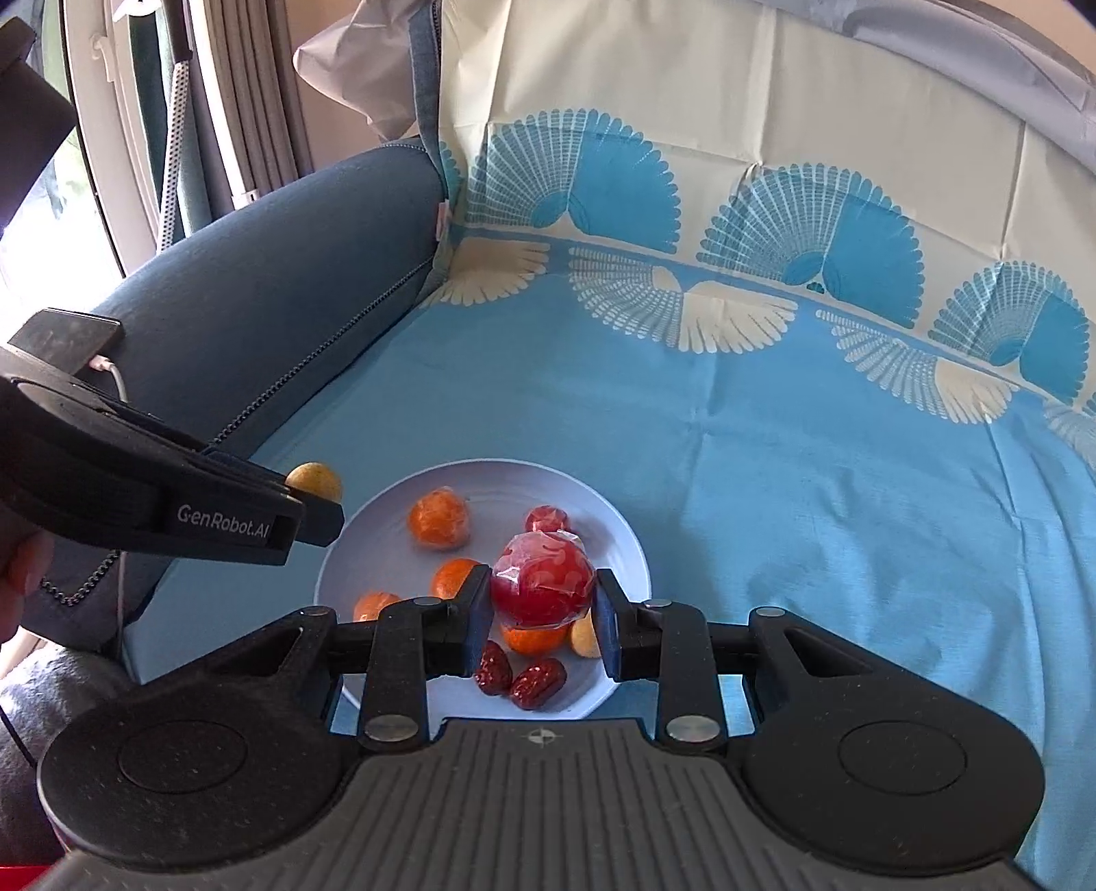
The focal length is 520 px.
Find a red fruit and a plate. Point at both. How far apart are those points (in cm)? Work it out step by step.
Red fruit: pixel (542, 582), depth ≈ 12.7 cm
Plate: pixel (375, 552), depth ≈ 31.2 cm
Gap in the image plane ≈ 11.1 cm
Depth gap = 31.2 - 12.7 = 18.5 cm
Straight-line distance = √(gap in the image plane² + depth gap²) = √(11.1² + 18.5²) = 21.6 cm
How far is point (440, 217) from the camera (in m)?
0.57
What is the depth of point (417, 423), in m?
0.41
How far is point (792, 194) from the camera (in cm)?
45.4
